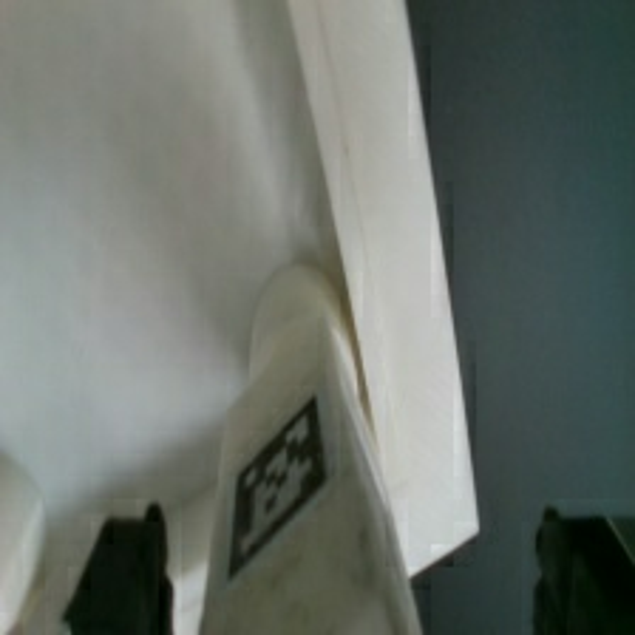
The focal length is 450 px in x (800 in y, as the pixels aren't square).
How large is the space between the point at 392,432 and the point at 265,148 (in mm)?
65

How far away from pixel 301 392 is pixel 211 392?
67 mm

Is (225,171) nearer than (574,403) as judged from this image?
Yes

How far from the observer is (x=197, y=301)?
15.2 cm

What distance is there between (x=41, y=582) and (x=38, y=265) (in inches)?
2.68

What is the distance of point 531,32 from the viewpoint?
0.146m

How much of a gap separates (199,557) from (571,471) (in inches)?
5.70

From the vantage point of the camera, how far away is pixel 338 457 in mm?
82

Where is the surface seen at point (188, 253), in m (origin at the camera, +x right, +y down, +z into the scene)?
(-0.044, -0.011, 0.148)

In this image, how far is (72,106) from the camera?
0.447 ft

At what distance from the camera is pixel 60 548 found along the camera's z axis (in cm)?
16.5

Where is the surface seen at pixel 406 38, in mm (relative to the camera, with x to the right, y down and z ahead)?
(22, -40, 115)

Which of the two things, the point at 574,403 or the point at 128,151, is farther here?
the point at 574,403

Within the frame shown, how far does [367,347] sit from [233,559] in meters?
0.060

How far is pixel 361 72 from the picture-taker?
0.380 ft

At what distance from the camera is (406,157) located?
0.121 m

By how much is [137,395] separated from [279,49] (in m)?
0.082

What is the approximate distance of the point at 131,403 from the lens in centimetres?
15.7

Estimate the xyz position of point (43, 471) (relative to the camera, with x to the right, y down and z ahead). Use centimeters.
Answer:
(-9.8, 3.2, 15.9)

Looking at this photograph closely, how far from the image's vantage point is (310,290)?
138 millimetres

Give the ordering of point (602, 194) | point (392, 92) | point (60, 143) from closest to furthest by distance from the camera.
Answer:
1. point (392, 92)
2. point (60, 143)
3. point (602, 194)

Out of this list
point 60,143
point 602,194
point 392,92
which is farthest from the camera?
point 602,194

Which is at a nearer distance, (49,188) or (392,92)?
(392,92)
